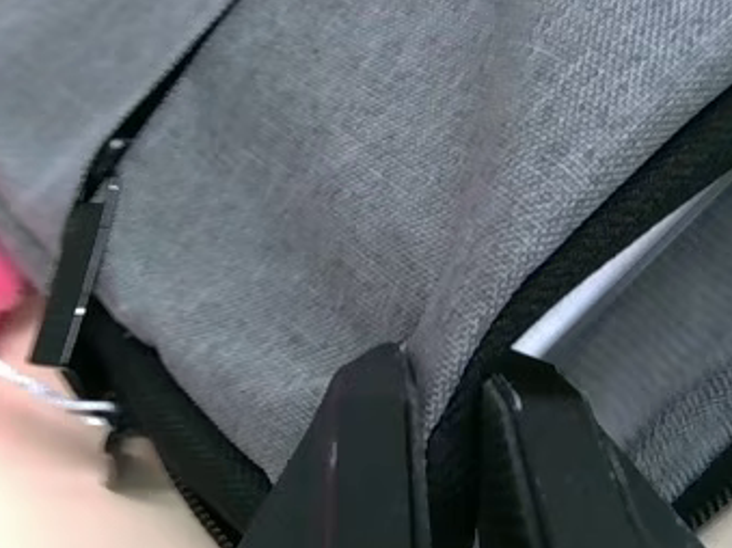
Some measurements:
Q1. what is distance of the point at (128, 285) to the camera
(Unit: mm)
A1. 131 mm.

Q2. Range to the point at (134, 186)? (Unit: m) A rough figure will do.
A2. 0.14 m.

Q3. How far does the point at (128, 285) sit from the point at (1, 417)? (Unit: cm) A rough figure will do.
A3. 7 cm.

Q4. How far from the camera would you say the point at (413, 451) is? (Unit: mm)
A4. 72 mm.

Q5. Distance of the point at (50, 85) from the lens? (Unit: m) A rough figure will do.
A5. 0.15 m.

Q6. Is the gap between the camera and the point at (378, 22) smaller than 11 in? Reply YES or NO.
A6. YES.

